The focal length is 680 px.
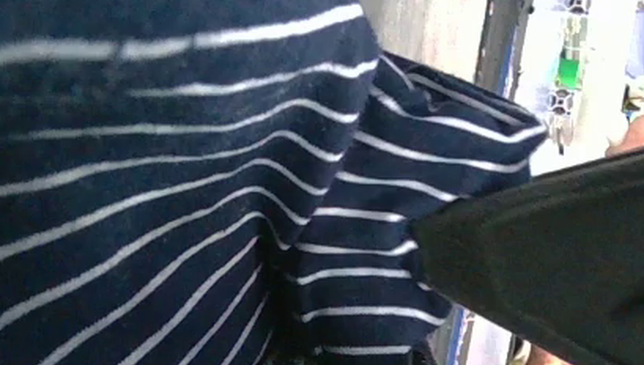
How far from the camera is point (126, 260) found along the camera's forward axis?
83 mm

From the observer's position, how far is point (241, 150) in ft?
0.33

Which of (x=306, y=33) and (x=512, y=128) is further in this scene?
(x=512, y=128)

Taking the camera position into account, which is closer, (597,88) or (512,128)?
(512,128)

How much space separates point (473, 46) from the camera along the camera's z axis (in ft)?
0.98

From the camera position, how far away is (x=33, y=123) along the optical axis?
0.213 feet

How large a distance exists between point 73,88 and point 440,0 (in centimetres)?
18.4

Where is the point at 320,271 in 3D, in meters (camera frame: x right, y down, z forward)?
(0.000, 0.015, 0.117)

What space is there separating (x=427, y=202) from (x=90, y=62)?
0.07 metres

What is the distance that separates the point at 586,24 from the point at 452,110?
0.81 metres

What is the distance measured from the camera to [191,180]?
0.09 metres

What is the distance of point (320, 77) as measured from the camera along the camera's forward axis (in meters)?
0.11

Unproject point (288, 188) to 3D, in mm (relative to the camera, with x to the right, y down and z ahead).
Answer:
(-5, 1, 112)

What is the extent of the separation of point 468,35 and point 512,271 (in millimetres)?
195

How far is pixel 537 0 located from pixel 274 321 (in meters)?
0.39

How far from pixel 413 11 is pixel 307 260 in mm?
112

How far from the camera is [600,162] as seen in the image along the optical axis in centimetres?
10.6

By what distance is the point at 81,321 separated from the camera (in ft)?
0.26

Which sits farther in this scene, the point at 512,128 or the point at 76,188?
the point at 512,128

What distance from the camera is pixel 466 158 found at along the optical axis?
12.5cm

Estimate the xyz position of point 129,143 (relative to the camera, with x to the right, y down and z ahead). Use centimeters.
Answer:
(-2.1, -0.4, 7.7)

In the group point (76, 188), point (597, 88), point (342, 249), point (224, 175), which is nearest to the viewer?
point (76, 188)

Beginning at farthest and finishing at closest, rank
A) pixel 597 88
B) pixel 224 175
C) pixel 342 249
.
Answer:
1. pixel 597 88
2. pixel 342 249
3. pixel 224 175
